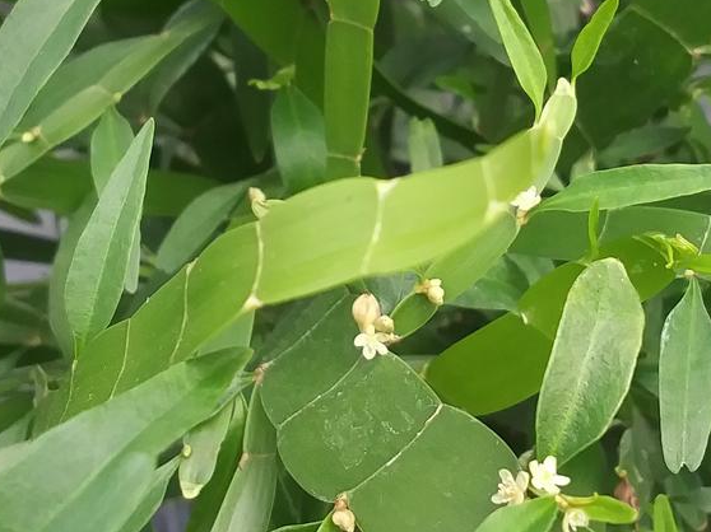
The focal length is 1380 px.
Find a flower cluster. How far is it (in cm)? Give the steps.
Location: (540, 486)
Edges: (500, 470), (589, 518)
Span in pixels = √((589 - 500)² + (518 - 470)²) = 101 px
True span ≈ 1.7 cm
Depth = focal length · true span / span in pixels = 1380 · 1.7 / 101 = 23.2 cm
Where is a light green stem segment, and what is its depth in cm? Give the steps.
Location: (312, 253)
Edges: (41, 414), (572, 120)
Span in pixels = √((572 - 41)² + (414 - 120)²) = 607 px
True span ≈ 9.2 cm
Depth = focal length · true span / span in pixels = 1380 · 9.2 / 607 = 20.9 cm
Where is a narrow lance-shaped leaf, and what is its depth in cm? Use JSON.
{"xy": [28, 57], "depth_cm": 27.9}
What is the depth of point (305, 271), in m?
0.210
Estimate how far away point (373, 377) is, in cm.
26.7
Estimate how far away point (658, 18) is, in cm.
32.8
